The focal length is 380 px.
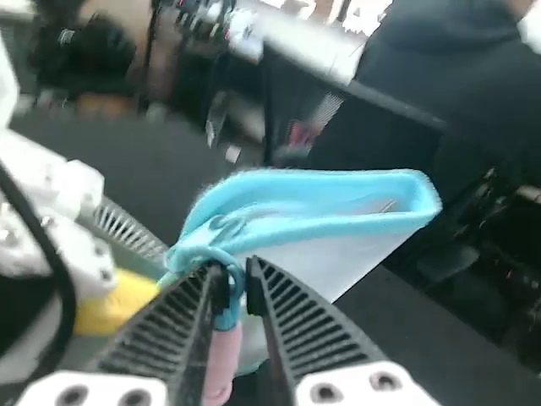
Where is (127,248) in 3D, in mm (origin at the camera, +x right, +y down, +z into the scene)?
(-62, 22, 174)

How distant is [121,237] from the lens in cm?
17.4

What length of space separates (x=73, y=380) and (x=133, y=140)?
57.3 centimetres

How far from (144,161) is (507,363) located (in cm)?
51.0

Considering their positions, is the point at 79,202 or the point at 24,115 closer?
the point at 79,202

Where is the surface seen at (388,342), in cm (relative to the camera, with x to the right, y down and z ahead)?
(12.1, 13.9, 37.7)

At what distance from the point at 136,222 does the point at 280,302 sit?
35.1cm

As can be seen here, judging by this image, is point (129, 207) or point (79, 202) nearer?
point (79, 202)

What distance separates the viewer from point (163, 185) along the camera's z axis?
1.687ft

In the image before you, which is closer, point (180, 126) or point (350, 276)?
point (350, 276)

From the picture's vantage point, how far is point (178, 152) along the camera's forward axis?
0.614 meters

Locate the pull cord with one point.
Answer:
(236, 288)

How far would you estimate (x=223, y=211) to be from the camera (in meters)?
0.164

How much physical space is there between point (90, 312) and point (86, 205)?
0.157ft

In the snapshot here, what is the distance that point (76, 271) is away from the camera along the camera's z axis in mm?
123

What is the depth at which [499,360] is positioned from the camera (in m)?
0.399

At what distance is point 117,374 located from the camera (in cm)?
7.9

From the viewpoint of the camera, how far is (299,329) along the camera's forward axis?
0.098 metres
